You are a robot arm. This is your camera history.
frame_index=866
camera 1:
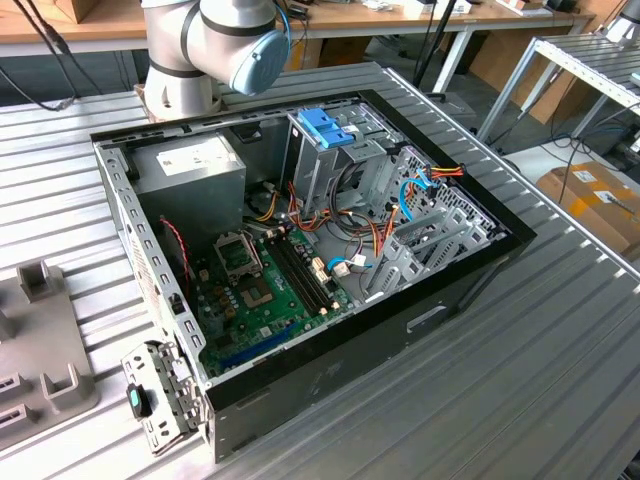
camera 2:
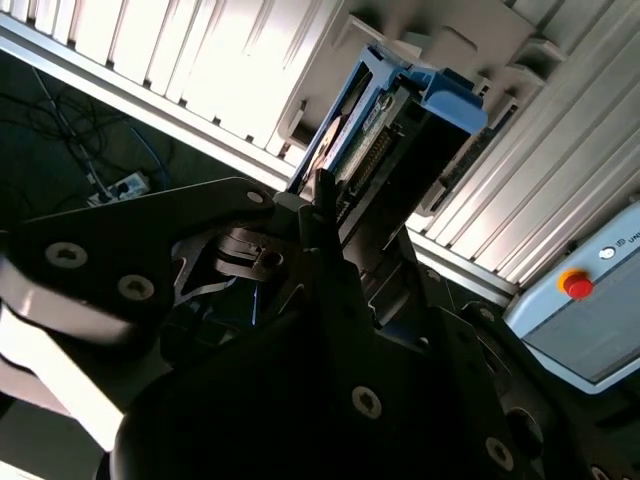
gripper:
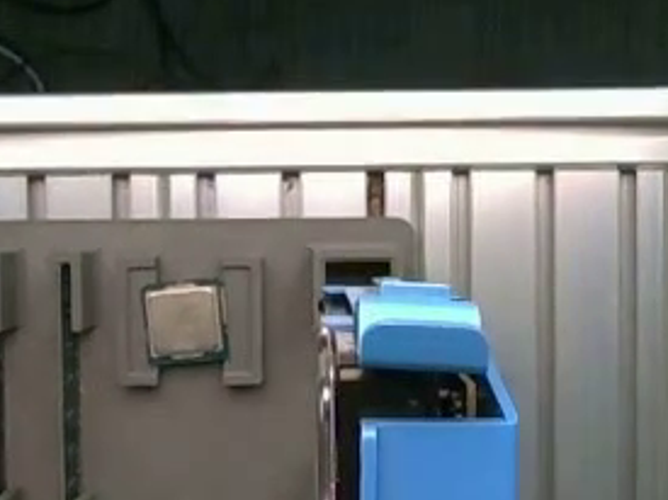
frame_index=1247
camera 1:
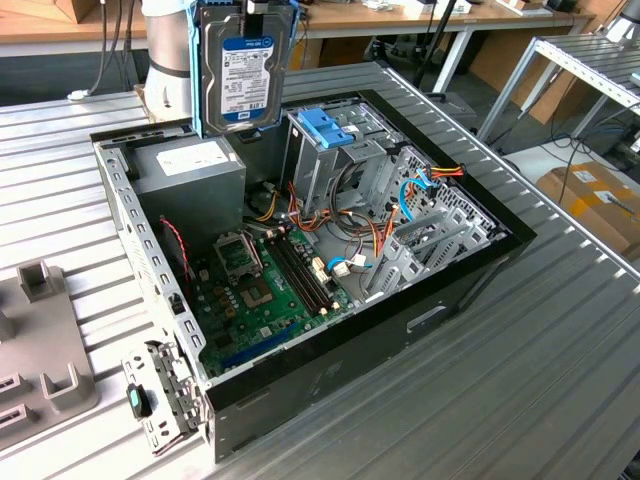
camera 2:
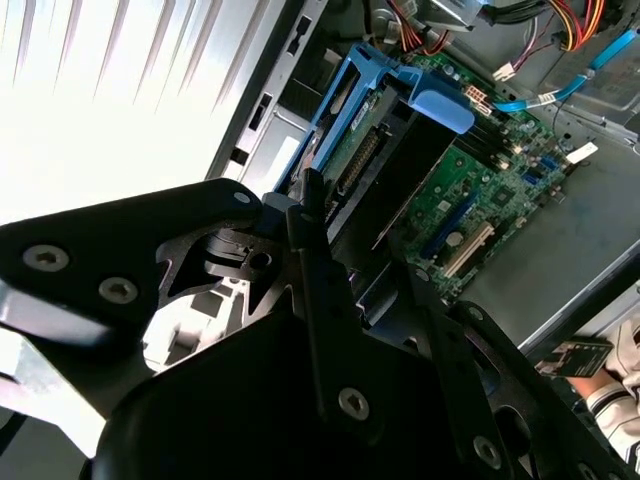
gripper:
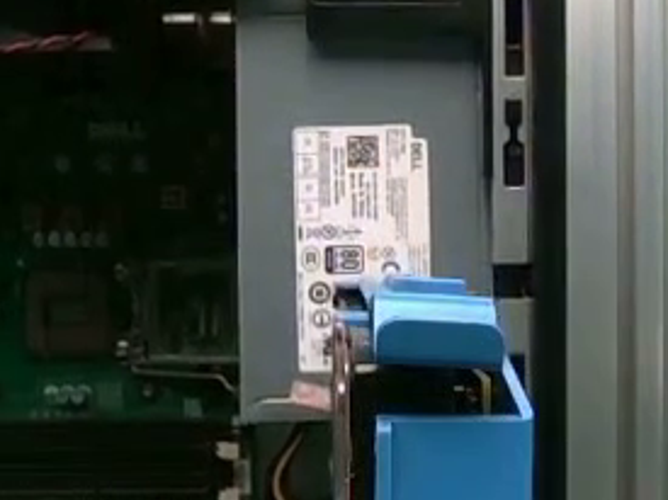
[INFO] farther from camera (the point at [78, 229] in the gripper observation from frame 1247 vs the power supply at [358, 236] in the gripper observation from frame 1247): point at [78, 229] in the gripper observation from frame 1247
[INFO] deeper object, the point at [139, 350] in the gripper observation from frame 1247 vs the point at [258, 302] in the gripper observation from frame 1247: point at [139, 350] in the gripper observation from frame 1247
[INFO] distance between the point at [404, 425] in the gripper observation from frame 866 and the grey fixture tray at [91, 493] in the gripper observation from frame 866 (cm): 35
